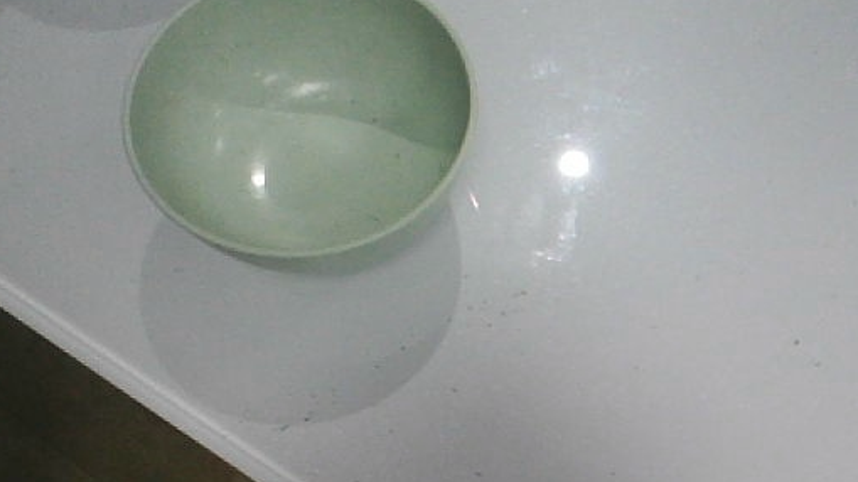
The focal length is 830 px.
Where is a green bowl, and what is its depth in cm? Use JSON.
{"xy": [299, 107], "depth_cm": 37.1}
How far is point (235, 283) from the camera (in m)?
0.358
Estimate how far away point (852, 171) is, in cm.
38.8
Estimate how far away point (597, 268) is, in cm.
36.7
